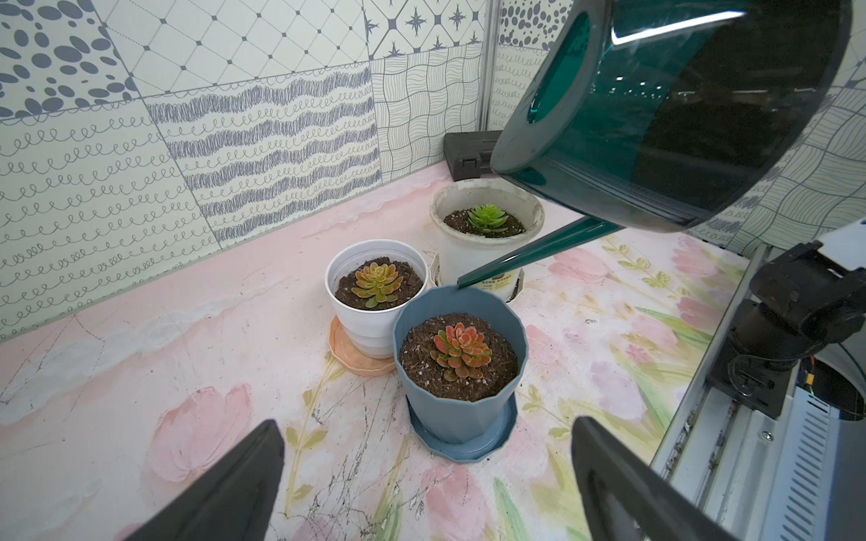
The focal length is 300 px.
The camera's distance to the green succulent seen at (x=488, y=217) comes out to 46.5 cm.
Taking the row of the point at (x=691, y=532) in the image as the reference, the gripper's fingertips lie above it.
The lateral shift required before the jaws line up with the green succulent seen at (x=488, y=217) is 9.4 cm to the right.
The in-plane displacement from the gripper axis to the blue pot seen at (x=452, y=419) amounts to 2.3 cm to the right and 16.1 cm down.
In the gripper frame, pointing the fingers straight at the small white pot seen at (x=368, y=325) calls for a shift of 6.9 cm to the left and 13.3 cm down.
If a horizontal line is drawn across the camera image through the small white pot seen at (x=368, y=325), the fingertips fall below it.
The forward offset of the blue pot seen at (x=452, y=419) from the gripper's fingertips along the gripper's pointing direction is 12.8 cm.
